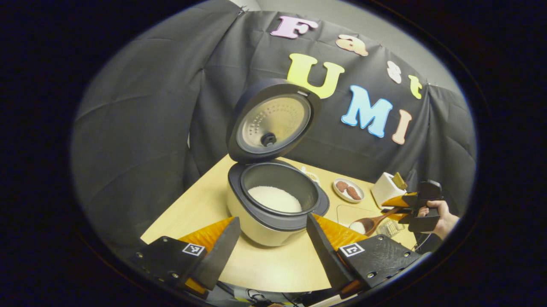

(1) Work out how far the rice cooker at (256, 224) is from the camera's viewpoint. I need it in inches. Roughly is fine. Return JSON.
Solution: {"result_in": 9}
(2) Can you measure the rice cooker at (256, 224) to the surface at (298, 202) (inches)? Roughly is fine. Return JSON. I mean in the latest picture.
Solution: {"result_in": 8}
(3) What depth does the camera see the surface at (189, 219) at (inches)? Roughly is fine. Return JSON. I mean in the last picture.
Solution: {"result_in": 12}
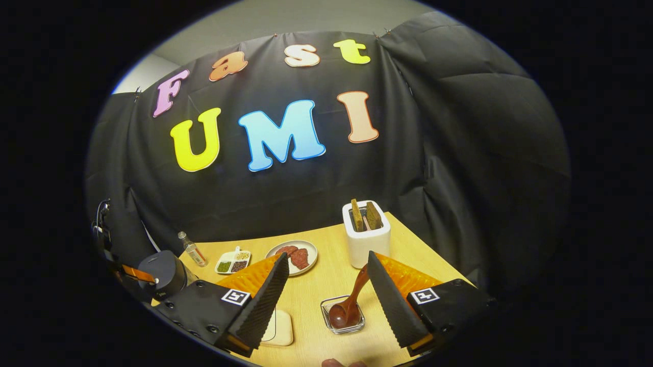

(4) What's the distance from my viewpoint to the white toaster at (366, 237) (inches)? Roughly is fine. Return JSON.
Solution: {"result_in": 16}
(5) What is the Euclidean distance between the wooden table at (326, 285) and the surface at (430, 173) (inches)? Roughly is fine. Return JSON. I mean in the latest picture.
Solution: {"result_in": 33}
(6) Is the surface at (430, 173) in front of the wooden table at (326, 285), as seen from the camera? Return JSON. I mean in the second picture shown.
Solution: {"result": false}
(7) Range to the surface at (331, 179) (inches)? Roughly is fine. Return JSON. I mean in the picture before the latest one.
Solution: {"result_in": 30}
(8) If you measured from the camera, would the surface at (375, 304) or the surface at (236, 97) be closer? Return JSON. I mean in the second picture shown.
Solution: {"result": "surface at (375, 304)"}
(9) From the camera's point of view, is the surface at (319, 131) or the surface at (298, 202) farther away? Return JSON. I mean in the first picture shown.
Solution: {"result": "surface at (319, 131)"}
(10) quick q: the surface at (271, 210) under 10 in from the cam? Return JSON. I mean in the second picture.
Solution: {"result": false}
